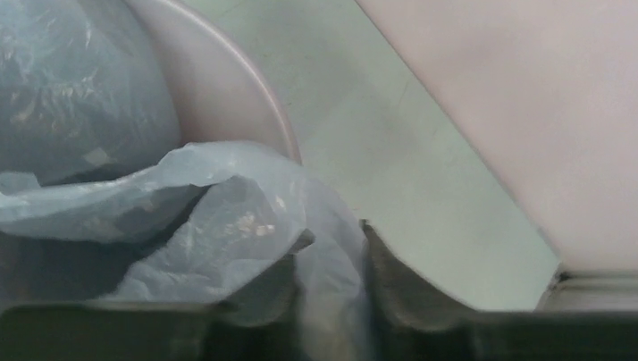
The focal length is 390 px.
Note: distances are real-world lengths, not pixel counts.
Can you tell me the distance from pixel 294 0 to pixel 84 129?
0.470m

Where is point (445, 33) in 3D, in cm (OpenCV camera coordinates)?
(18.7, -21.8, 56.1)

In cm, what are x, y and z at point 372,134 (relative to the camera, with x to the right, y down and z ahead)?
(8.2, -7.0, 58.9)

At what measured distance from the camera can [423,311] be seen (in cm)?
7.0

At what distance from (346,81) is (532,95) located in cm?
26.9

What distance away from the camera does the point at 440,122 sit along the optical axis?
2.119 feet

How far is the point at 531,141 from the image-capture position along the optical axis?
576 mm

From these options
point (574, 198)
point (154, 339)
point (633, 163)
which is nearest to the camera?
point (154, 339)

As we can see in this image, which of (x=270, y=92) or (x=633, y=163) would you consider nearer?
(x=270, y=92)

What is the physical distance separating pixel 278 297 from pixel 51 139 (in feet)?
0.574

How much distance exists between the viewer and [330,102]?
575 mm

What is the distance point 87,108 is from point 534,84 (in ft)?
1.735

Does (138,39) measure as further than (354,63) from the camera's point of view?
No

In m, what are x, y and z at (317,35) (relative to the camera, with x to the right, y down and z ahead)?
(-0.001, -0.222, 0.594)

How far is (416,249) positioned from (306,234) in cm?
47.9

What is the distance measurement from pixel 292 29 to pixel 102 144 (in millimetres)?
431

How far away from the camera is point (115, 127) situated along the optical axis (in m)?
0.209

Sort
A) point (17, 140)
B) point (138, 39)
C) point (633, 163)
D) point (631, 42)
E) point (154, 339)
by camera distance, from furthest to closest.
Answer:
point (633, 163) > point (631, 42) > point (138, 39) > point (17, 140) > point (154, 339)

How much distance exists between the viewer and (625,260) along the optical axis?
0.595m

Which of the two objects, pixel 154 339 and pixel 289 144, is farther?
pixel 289 144

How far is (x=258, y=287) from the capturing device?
0.086m

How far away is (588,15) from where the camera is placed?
0.418m

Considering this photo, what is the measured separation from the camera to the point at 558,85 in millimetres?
492
